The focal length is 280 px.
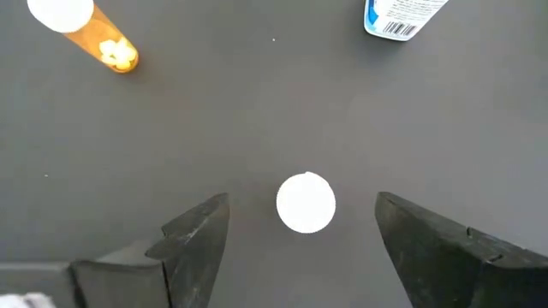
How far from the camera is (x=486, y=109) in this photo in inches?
7.72

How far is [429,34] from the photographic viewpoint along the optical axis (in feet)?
0.659

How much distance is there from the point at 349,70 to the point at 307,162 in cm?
7.3

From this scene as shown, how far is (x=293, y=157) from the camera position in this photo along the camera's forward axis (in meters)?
0.189

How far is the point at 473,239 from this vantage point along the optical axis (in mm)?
67

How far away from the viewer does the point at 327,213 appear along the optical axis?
12.6 centimetres

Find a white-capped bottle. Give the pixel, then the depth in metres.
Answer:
[306,203], 0.127 metres

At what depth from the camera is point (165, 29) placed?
0.196 meters

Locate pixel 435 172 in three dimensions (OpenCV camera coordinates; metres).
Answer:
(0.111, 0.012, 0.190)

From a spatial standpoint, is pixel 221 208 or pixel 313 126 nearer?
pixel 221 208

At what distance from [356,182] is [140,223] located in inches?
5.77

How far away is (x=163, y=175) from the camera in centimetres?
18.6

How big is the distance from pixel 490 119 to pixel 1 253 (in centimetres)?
34.2

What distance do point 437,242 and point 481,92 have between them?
17.8 cm

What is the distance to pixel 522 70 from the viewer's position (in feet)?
0.656

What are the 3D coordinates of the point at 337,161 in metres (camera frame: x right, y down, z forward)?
(0.043, 0.004, 0.190)

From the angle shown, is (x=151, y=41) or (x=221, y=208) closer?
(x=221, y=208)
